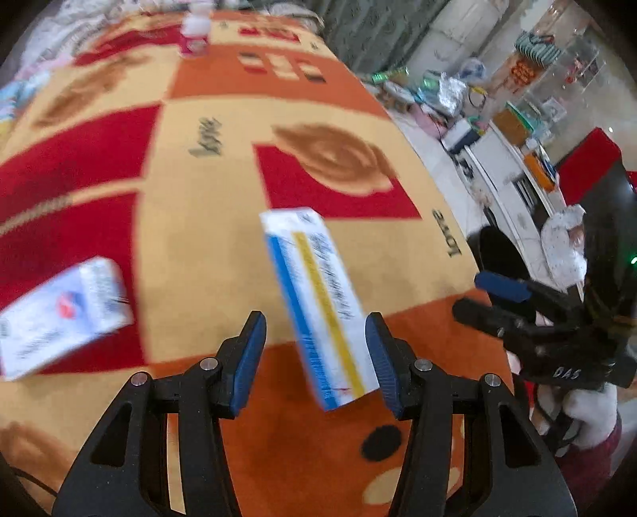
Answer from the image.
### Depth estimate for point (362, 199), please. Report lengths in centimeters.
roughly 22.3 centimeters

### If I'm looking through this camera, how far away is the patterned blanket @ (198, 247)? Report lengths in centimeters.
roughly 15.1 centimeters

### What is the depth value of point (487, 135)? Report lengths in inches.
roughly 49.3 inches

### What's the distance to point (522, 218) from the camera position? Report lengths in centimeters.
roughly 115.4 centimeters

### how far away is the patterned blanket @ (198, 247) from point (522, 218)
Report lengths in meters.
roughly 1.761 meters

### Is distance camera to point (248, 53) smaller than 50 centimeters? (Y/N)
Y

